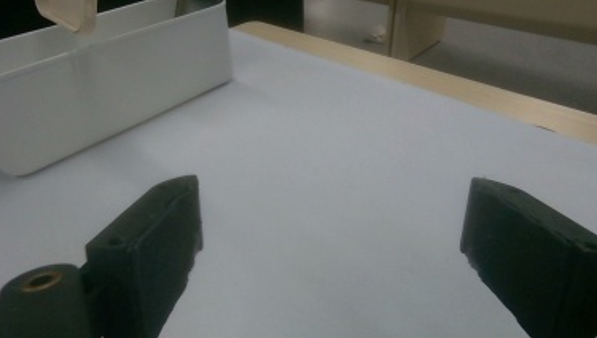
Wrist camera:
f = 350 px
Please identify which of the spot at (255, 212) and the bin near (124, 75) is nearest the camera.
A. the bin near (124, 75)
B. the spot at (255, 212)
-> B
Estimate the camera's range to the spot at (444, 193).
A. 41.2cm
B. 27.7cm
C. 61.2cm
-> B
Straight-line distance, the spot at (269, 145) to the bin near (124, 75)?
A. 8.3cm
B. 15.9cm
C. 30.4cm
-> B
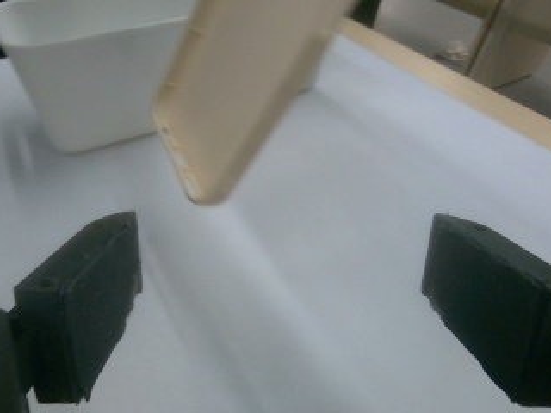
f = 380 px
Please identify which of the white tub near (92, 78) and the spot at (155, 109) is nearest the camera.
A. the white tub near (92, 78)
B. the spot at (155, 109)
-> B
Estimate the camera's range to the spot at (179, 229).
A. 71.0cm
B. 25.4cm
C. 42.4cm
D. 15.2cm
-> B
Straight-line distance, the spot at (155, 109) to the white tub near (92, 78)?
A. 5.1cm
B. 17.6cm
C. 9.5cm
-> C
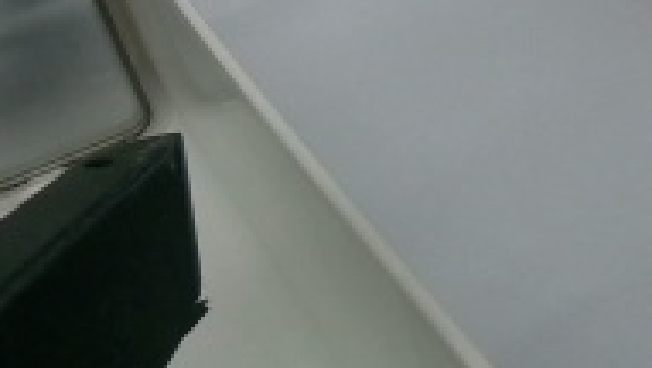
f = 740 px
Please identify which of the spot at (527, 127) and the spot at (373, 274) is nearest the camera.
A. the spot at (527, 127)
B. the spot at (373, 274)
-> B
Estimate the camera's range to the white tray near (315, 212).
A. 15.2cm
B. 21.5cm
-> A
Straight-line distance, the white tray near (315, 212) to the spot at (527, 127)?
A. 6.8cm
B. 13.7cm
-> B
